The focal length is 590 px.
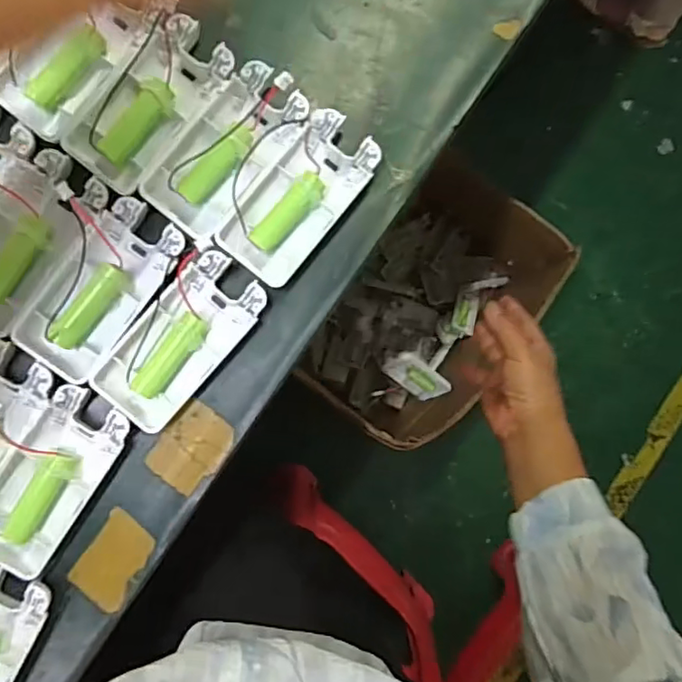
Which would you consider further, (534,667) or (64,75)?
(534,667)

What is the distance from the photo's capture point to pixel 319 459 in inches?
39.83

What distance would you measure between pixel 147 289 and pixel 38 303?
0.06 metres

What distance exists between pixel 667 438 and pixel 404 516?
493mm

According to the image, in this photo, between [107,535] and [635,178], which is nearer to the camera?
[107,535]

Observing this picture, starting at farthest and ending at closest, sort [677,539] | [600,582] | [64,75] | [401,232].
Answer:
1. [677,539]
2. [401,232]
3. [600,582]
4. [64,75]

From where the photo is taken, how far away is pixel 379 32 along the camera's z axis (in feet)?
1.09

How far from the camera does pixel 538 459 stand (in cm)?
47.4

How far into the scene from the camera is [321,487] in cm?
101.1

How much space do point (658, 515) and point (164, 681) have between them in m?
1.20

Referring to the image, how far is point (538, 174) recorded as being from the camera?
1.05 m

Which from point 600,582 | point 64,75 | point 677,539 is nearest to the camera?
point 64,75

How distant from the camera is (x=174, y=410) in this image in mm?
310

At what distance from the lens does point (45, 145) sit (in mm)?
306

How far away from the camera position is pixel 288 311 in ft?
1.06

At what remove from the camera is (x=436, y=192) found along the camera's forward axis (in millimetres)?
1046

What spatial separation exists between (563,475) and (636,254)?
70.7 cm

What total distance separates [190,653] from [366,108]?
29.6 cm

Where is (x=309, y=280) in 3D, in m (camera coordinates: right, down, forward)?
(-0.017, -0.033, 0.322)

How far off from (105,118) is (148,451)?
0.18 meters

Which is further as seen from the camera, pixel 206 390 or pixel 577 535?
pixel 577 535

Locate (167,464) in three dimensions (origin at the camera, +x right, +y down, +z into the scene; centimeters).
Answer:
(-9.3, 6.6, 31.7)

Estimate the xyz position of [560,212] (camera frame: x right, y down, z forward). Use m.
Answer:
(0.375, -0.220, 1.011)
